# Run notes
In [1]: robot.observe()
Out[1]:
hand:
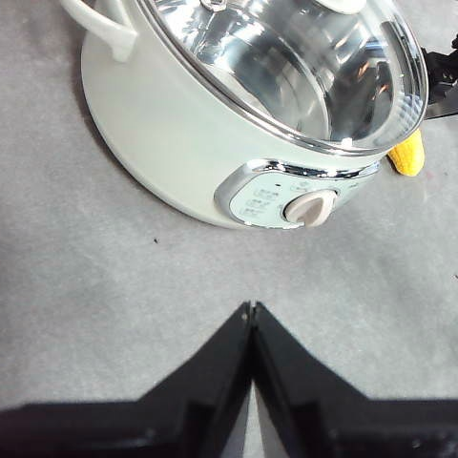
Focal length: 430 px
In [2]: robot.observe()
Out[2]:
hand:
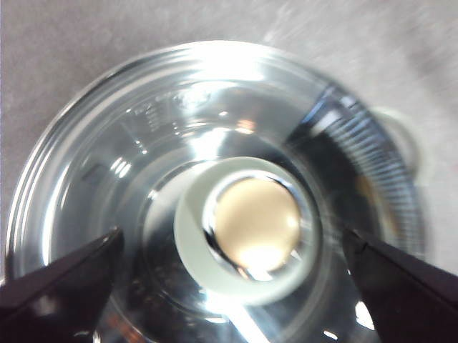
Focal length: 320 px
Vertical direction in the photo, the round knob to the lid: up.
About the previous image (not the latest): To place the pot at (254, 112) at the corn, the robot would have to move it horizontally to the right in the image.
